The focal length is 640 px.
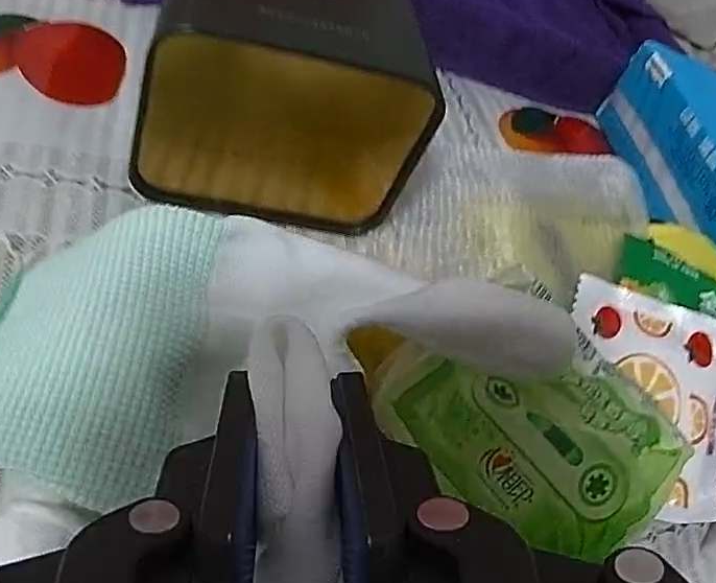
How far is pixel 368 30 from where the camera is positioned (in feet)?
0.55

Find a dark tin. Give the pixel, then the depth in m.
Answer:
(293, 89), 0.160 m

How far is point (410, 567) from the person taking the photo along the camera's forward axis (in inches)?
2.91

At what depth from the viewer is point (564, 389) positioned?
14.7 cm

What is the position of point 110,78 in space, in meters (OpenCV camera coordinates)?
(-0.089, -0.076, 0.210)

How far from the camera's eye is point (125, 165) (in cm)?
19.0

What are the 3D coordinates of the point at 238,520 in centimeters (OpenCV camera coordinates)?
(-1.4, 2.9, 7.6)

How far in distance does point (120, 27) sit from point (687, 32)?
522mm

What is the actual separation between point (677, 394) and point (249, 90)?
0.15m

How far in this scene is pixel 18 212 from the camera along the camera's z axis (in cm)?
16.4

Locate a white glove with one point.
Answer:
[272, 277]

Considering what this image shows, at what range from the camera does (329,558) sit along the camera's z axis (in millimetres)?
97

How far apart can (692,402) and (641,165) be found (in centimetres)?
15.7

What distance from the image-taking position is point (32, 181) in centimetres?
17.2

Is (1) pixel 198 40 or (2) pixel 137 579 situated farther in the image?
(1) pixel 198 40

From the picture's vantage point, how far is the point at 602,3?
426 mm

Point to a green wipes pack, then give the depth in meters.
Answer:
[533,444], 0.141 meters

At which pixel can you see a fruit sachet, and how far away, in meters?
(659, 371), 0.176 meters

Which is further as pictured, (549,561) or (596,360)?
(596,360)

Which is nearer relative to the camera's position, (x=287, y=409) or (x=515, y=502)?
(x=287, y=409)

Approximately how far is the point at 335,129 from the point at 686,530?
0.17m

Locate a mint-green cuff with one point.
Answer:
[64,350]
